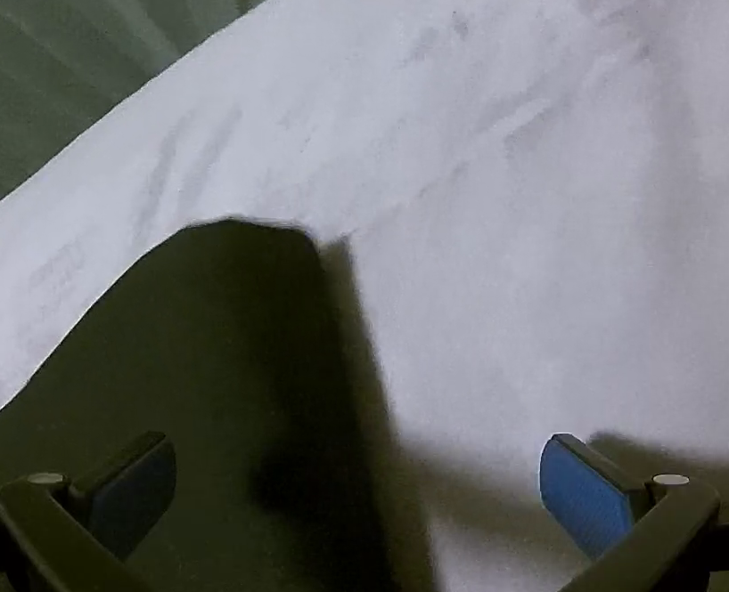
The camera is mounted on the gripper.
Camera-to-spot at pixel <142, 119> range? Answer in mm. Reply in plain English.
It's roughly 486mm from the lens.

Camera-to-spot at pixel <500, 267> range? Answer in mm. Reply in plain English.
It's roughly 208mm from the lens.

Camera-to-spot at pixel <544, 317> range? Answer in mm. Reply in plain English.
It's roughly 189mm from the lens.

